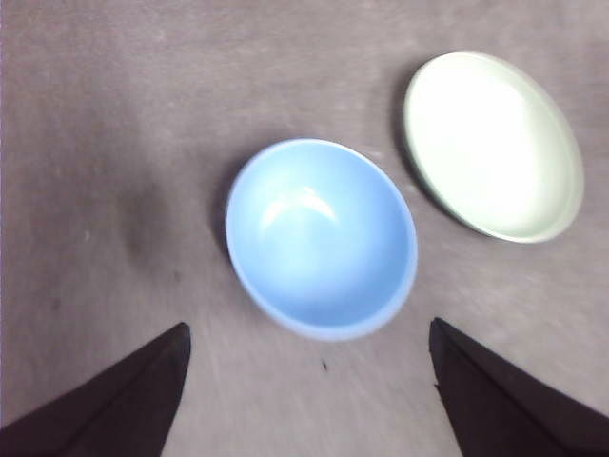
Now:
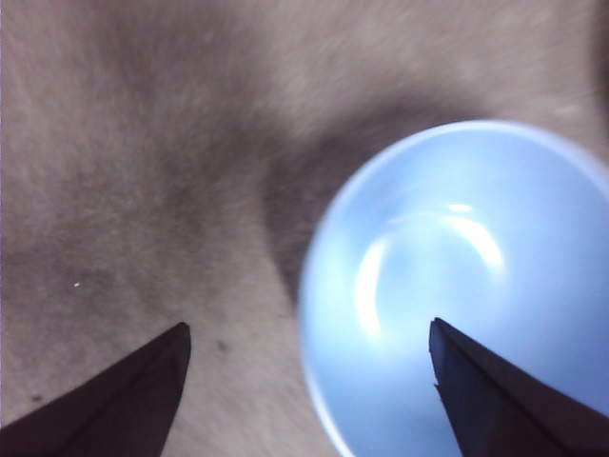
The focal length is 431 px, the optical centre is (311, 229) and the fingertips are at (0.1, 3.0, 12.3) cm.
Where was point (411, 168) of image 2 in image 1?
[280, 166]
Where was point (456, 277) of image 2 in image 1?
[313, 232]
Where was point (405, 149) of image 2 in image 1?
[275, 153]
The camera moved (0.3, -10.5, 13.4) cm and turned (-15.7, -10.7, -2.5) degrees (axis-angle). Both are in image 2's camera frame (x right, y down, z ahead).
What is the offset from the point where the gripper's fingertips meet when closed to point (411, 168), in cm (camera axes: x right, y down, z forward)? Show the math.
Match in image 1: (280, 166)
Lens distortion: small
Without the rotation = (280, 166) rotated by (15.7, 10.7, 2.5) degrees = (368, 36)
Disparity in y = 36 - 168 = -132 px
Pixels from centre = 36 - 229 = -193 px
Depth = (focal length * move down - pixels from centre * move ahead) / disparity = (431 * (-10.5) - (-193) * 13.4) / (-132) = (-4525.5 - (-2586.2)) / (-132) = -1939.3 / (-132) = 14.7 cm
Right of the camera = (x - centre x) * depth / focal length = (411 - 311) * 14.7 / 431 = 3.4 cm
Down from the camera = (y - centre y) * depth / focal length = (168 - 229) * 14.7 / 431 = -2.1 cm
From the fingertips = (right, down, depth) - fingertips = (3.4, -2.1, 14.7) - (0.1, 3.0, 12.3) = (3.3, -5.1, 2.4) cm
Would closing now pinch that exact spot? no
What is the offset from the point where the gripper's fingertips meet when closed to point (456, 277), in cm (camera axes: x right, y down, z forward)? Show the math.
Match in image 1: (313, 232)
Lens distortion: small
Without the rotation = (313, 232) rotated by (15.7, 10.7, 2.5) degrees = (399, 112)
Disparity in y = 112 - 277 = -165 px
Pixels from centre = 112 - 229 = -117 px
Depth = (focal length * move down - pixels from centre * move ahead) / disparity = (431 * (-10.5) - (-117) * 13.4) / (-165) = (-4525.5 - (-1567.8)) / (-165) = -2957.7 / (-165) = 17.9 cm
Right of the camera = (x - centre x) * depth / focal length = (456 - 311) * 17.9 / 431 = 6.0 cm
Down from the camera = (y - centre y) * depth / focal length = (277 - 229) * 17.9 / 431 = 2.0 cm
From the fingertips = (right, down, depth) - fingertips = (6.0, 2.0, 17.9) - (0.1, 3.0, 12.3) = (5.9, -1.0, 5.6) cm
Would closing now pinch that exact spot? no
